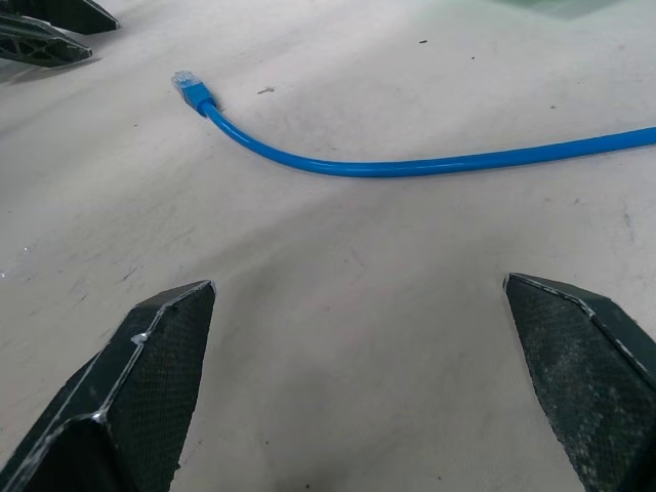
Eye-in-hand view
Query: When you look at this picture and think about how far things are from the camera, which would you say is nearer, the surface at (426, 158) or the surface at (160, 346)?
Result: the surface at (160, 346)
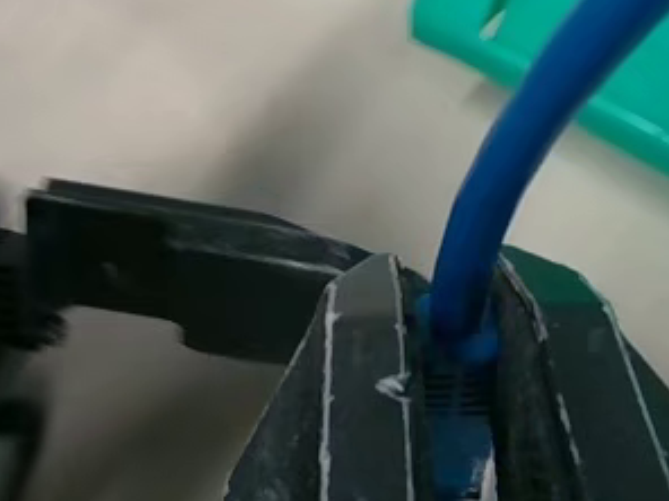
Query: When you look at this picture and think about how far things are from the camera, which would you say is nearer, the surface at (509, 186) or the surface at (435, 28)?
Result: the surface at (509, 186)
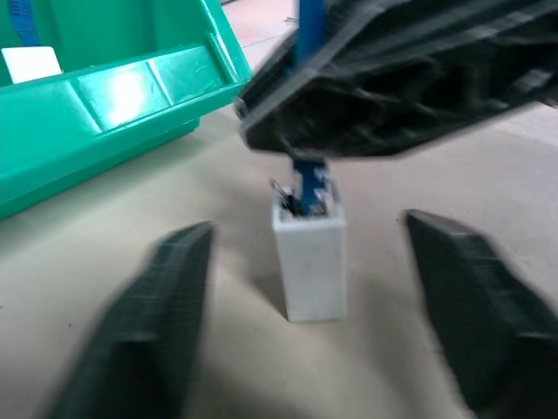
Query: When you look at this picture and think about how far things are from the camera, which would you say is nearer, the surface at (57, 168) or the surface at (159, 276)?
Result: the surface at (159, 276)
